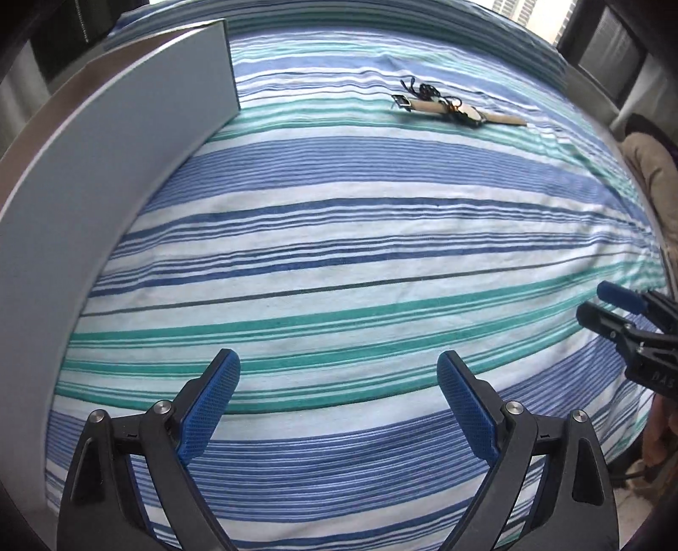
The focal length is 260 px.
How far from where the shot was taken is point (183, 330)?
127 mm

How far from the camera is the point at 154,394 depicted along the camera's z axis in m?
0.112

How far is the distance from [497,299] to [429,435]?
9.4 centimetres

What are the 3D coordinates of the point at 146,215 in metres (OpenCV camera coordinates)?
(-0.138, -0.048, 0.150)

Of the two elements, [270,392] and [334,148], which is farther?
[334,148]

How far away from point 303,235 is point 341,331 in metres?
0.060

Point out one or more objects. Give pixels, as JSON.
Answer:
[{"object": "grey box", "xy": [106, 140]}]

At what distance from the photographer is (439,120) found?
21.0 cm

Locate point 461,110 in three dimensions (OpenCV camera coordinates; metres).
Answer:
(0.130, -0.177, 0.207)

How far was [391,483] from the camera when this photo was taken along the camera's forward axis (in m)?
0.105

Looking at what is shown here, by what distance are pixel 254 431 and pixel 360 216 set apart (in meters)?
0.138

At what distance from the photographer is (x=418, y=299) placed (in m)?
0.143

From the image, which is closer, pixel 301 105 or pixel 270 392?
pixel 270 392

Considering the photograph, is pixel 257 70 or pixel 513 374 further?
pixel 257 70

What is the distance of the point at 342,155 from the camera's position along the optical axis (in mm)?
179

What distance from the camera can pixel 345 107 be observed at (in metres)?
0.203

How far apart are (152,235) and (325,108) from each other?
0.180 meters

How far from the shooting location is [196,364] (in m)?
0.121
